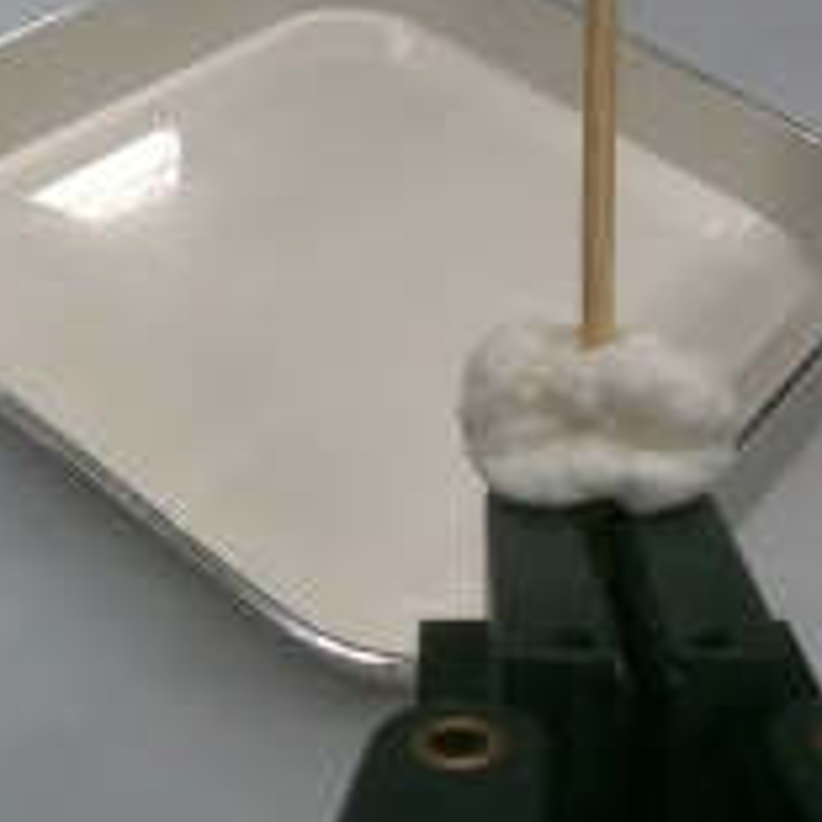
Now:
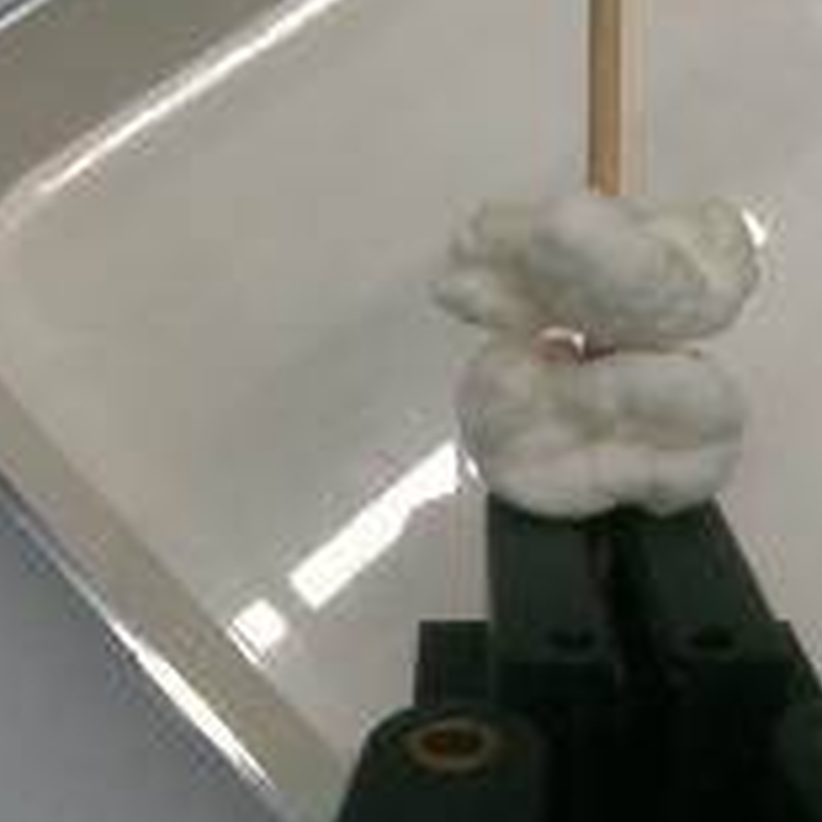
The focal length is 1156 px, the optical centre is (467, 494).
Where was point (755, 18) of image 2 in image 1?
[454, 108]
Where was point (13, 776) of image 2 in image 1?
out of view
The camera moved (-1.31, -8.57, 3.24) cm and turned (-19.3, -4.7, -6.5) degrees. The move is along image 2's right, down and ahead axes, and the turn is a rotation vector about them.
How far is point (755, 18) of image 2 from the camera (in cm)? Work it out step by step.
Match in image 1: (454, 108)
Lens distortion: small
Without the rotation = (454, 108) rotated by (19.3, 4.7, 6.5) degrees = (635, -397)
Disparity in y = -397 − 18 = -415 px
Pixels from centre = -397 − 494 = -891 px
Depth = (focal length × move down − pixels from centre × move ahead) / disparity = (1156 × (-8.57) − (-891) × 3.24) / (-415) = (-9906.92 − (-2886.84)) / (-415) = -7020.08 / (-415) = 16.9 cm
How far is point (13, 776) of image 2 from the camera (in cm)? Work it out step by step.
Match in image 1: out of view, so can't triangulate
Depth ≈ 12.7 cm
